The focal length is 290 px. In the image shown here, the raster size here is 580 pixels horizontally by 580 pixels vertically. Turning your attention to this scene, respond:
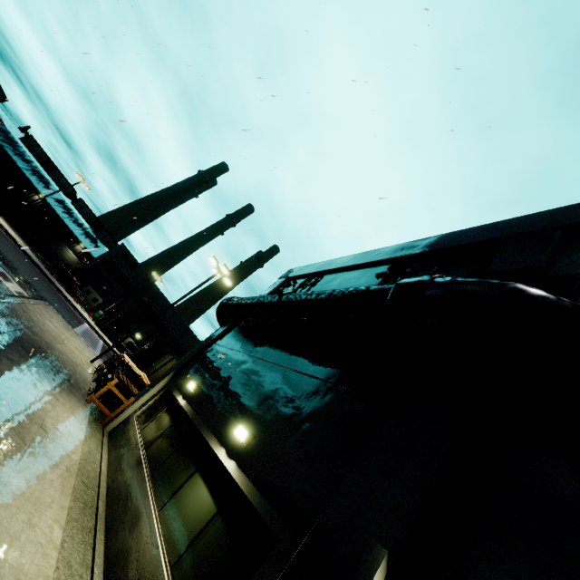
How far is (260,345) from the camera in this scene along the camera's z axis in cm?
995

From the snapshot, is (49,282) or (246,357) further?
(49,282)

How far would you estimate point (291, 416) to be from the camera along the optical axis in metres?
5.89

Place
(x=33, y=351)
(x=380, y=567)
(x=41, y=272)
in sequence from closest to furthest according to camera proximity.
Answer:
(x=380, y=567) → (x=33, y=351) → (x=41, y=272)

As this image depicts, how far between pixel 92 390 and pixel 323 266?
38.5ft

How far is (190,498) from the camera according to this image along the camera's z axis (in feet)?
18.5

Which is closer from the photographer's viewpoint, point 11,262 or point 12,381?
point 12,381

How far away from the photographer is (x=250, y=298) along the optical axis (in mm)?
10906

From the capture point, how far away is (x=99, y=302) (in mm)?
44625

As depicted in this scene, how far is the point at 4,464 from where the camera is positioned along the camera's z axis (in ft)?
15.8

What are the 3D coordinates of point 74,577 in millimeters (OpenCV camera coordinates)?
(-3386, 4527, 4562)

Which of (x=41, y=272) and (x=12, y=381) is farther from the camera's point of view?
(x=41, y=272)

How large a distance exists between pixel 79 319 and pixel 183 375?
83.7ft

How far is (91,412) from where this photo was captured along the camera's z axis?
436 inches

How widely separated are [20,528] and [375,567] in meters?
4.90

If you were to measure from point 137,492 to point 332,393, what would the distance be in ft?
16.5

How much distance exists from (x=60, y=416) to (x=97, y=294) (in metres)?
43.4

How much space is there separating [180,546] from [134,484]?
9.37ft

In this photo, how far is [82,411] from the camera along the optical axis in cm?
977

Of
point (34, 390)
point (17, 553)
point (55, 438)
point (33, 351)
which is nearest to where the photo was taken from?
point (17, 553)

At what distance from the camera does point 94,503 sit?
21.7ft

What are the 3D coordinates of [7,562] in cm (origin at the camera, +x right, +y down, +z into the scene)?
(-351, 339, 361)

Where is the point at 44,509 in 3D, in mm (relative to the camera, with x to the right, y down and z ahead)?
(-4091, 3668, 4840)
